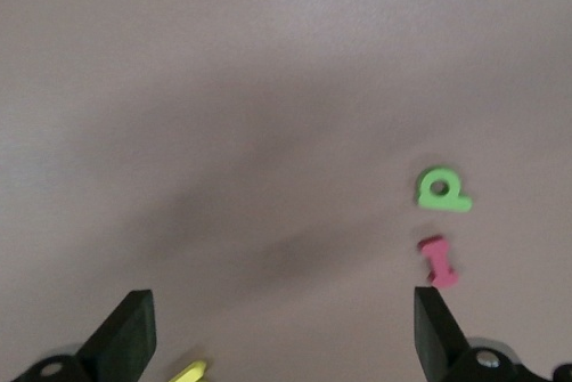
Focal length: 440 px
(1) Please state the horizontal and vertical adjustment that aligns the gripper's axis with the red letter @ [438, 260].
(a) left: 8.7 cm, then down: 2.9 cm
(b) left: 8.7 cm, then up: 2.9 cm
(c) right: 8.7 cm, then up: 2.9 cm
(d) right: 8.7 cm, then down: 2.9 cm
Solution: (d) right: 8.7 cm, then down: 2.9 cm
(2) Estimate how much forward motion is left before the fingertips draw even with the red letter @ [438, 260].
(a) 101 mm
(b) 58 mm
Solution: (a) 101 mm
